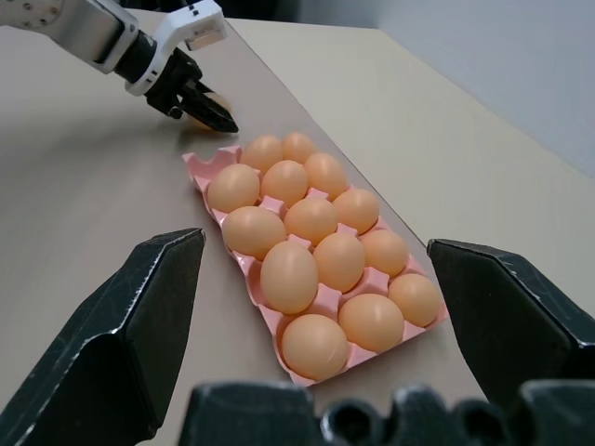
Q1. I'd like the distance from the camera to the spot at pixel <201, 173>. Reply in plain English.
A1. The range from the camera to the spot at pixel <201, 173> is 0.351 m.

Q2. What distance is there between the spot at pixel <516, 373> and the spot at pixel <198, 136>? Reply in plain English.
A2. Between the spot at pixel <516, 373> and the spot at pixel <198, 136>, the distance is 0.398 m.

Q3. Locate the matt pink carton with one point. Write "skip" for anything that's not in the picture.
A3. <207, 169>

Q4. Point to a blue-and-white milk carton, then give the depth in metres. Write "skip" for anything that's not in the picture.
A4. skip

